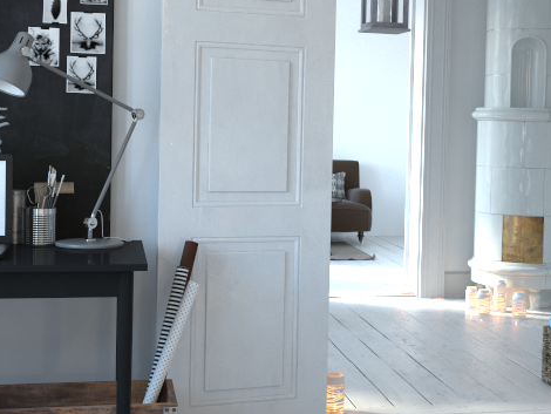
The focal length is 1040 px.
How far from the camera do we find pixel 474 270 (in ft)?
23.2

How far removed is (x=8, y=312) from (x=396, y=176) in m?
7.79

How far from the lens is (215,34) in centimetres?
382

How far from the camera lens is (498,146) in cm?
684

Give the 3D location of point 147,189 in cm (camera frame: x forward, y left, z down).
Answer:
(397, 48, -7)

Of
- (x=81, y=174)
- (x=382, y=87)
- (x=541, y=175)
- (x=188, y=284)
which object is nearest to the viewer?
(x=188, y=284)

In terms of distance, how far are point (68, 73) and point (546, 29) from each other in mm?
3906

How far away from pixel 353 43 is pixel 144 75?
24.4 feet

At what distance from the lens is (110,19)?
12.6 feet

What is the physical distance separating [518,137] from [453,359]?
1.99 meters

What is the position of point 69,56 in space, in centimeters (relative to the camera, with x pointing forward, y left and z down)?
(384, 74, -55)

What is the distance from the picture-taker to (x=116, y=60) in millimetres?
3919

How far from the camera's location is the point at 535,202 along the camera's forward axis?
676 centimetres

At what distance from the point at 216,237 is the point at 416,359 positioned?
186 cm

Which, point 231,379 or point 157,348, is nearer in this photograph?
point 157,348

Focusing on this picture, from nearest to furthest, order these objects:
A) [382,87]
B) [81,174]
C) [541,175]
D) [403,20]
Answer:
1. [81,174]
2. [403,20]
3. [541,175]
4. [382,87]

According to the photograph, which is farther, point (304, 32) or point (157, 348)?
point (304, 32)

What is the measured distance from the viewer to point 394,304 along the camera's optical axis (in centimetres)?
702

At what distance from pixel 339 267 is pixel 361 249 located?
136cm

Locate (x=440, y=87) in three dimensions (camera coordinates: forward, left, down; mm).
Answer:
(7184, -1152, -837)

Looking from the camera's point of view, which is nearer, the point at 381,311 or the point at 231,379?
the point at 231,379

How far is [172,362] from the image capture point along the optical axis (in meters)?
3.87

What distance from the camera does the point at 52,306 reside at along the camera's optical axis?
156 inches
